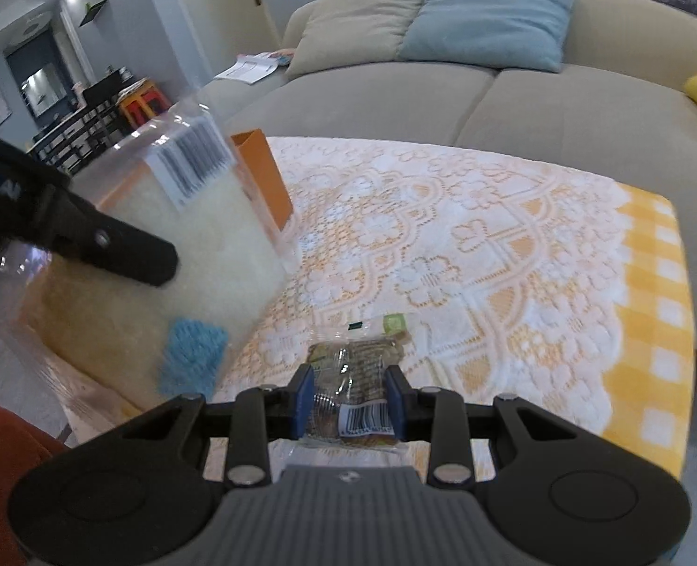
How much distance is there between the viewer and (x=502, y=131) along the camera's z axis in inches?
18.85

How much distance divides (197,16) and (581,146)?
8.932ft

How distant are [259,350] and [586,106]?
64.5cm

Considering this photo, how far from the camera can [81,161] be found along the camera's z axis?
9.850 ft

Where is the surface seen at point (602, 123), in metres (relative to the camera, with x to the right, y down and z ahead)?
(0.411, -0.263, 0.417)

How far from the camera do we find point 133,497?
0.142 ft

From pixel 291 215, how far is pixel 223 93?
2.739 ft

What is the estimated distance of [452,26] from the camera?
68.7cm

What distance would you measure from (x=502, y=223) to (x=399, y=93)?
18.85 inches

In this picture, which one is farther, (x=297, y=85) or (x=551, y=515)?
(x=297, y=85)

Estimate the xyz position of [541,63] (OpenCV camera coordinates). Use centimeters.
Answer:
(43.0, -49.5, 58.5)

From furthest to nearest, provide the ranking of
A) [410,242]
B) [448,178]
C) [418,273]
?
[448,178] → [410,242] → [418,273]

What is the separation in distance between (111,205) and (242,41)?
3046 millimetres

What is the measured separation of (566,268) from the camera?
0.270 m

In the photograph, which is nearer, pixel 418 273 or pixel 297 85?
pixel 418 273

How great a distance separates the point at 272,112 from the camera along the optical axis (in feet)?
2.607

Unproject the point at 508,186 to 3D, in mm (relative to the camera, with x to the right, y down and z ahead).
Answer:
(184, -112, 366)

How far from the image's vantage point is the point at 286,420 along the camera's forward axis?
0.089 m

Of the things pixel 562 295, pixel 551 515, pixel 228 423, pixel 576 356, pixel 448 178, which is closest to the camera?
pixel 551 515

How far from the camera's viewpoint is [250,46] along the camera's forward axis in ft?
7.766

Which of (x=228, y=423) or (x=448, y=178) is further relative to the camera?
(x=448, y=178)

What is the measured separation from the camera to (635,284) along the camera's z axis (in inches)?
9.33

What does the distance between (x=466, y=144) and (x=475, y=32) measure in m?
0.444
